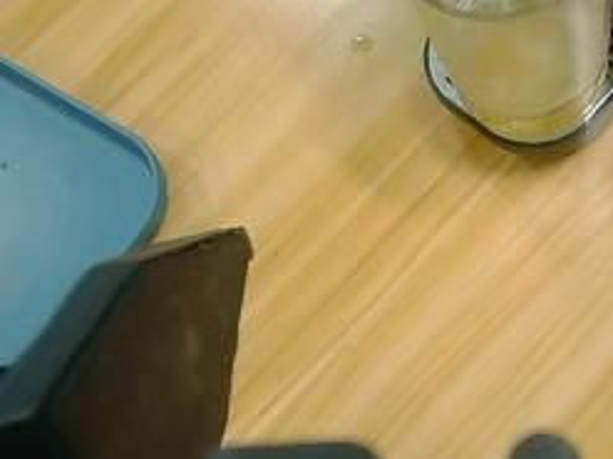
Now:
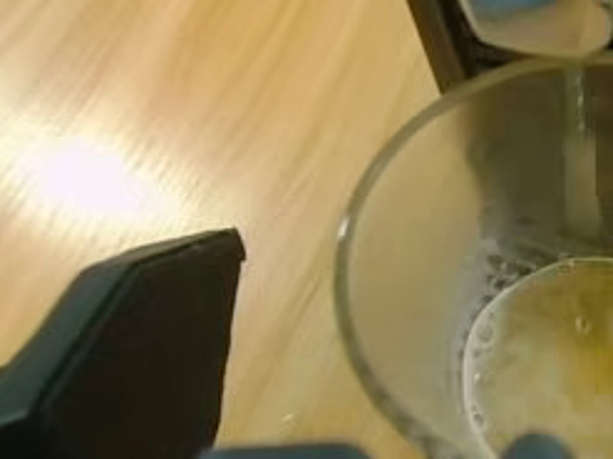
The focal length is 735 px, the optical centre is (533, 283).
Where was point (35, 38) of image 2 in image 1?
out of view
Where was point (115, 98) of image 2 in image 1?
out of view
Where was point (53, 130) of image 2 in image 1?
out of view
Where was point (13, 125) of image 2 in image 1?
out of view
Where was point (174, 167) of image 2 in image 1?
out of view
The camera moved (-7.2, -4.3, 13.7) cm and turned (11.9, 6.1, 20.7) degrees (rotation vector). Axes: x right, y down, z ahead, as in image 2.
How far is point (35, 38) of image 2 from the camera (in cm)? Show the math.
Match in image 1: out of view, so can't triangulate
Depth by eye ≈ 30.1 cm
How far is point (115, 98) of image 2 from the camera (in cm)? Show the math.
Match in image 1: out of view, so can't triangulate
Depth by eye ≈ 28.0 cm
